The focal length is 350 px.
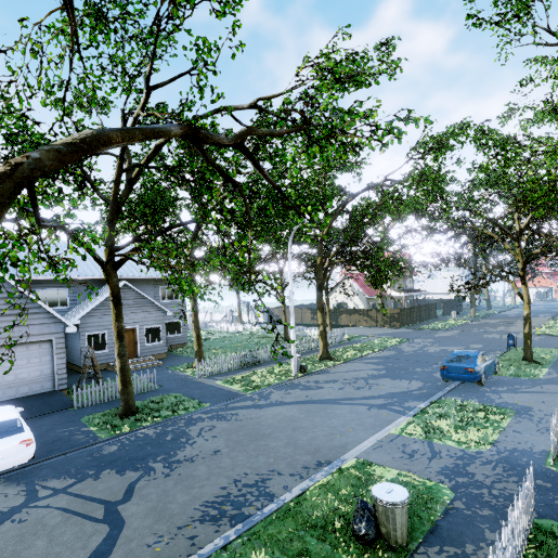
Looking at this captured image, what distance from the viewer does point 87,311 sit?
21.1 meters

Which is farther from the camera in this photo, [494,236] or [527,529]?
[494,236]

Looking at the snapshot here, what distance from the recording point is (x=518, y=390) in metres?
15.8

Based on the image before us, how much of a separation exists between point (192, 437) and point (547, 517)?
9.60 m

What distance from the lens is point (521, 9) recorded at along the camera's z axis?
31759mm

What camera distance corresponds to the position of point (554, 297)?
7816 cm

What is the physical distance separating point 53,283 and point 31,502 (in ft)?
59.5

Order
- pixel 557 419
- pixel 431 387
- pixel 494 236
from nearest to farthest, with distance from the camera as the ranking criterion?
pixel 557 419
pixel 431 387
pixel 494 236

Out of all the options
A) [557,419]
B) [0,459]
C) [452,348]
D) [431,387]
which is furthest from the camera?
[452,348]

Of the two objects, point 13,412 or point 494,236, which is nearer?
point 13,412

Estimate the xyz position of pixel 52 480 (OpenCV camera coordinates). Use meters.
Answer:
(-6.33, 5.62, 8.92)

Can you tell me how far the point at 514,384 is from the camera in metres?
16.8

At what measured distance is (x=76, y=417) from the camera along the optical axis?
13.4 m

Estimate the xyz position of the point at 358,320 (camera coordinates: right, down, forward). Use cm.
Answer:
(963, 523, 4375)

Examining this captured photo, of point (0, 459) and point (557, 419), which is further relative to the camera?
point (557, 419)

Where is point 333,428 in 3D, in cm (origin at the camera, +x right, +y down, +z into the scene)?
(188, 534, 1223)

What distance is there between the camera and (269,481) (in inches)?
348

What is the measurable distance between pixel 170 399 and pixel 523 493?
13327 mm

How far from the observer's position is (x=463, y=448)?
1042cm

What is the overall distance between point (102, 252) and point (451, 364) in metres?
26.1

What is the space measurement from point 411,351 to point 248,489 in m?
20.4

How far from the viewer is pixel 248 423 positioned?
506 inches

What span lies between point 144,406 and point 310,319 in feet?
116
